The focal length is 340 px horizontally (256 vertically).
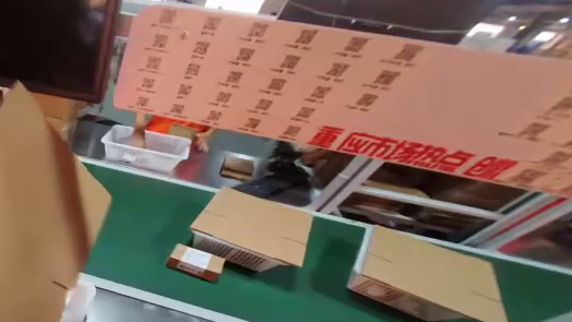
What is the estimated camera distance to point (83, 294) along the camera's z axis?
2.054 ft

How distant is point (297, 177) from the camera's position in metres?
2.122

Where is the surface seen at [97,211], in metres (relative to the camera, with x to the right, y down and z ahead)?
(-0.289, 0.095, 0.568)

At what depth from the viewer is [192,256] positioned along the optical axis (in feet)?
3.428

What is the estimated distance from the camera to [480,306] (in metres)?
1.342

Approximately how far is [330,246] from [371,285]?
30.0 cm

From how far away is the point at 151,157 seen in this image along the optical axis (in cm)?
165.9

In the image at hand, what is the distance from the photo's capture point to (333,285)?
1353 mm

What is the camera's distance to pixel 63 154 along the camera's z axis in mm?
469

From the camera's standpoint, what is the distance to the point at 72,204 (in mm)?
483

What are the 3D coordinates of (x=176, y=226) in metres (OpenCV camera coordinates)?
(-0.327, 0.285, 1.283)

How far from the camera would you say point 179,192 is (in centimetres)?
137.1

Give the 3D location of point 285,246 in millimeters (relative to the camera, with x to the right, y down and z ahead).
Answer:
(29, 338, 1216)
